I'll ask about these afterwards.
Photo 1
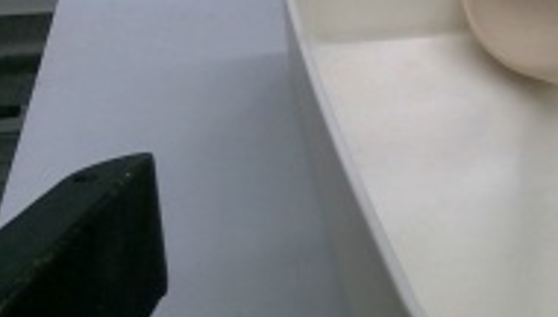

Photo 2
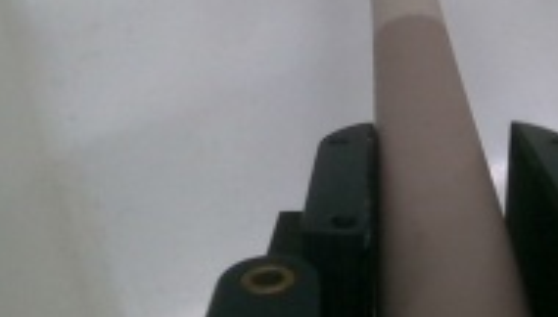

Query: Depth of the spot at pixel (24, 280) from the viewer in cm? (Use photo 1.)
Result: 6.8 cm.
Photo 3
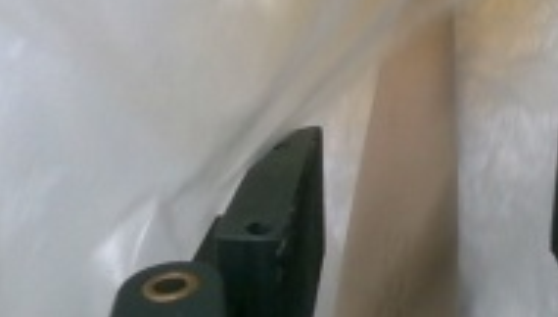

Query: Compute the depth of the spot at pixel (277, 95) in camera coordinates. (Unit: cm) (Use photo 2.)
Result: 18.4 cm.
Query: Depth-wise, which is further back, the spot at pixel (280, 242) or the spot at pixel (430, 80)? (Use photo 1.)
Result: The spot at pixel (430, 80).
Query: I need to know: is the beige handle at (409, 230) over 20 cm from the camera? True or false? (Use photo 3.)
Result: False.
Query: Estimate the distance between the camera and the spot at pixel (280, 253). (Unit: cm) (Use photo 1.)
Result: 23.3 cm.
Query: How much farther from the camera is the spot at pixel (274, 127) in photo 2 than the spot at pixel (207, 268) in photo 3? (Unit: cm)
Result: 10.8 cm.
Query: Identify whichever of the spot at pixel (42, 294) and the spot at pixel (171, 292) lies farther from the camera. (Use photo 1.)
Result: The spot at pixel (171, 292).
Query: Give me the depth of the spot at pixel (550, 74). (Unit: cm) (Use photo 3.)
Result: 14.8 cm.
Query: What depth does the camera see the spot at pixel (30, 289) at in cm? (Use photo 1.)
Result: 6.9 cm.
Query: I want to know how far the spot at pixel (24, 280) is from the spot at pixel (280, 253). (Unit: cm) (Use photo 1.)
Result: 16.8 cm.
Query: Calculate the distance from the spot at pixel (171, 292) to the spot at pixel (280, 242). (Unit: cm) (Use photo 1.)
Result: 4.2 cm.
